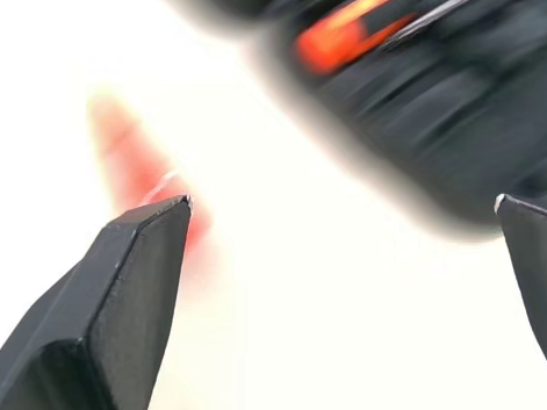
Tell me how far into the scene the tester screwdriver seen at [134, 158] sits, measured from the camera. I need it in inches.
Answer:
7.2 in
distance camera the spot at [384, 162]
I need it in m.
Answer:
0.186 m
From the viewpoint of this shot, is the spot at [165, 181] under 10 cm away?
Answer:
No
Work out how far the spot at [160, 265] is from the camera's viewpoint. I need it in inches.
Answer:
3.4 in
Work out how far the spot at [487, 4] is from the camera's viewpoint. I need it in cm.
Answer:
21.8 cm
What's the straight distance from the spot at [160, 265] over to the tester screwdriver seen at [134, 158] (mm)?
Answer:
108 mm
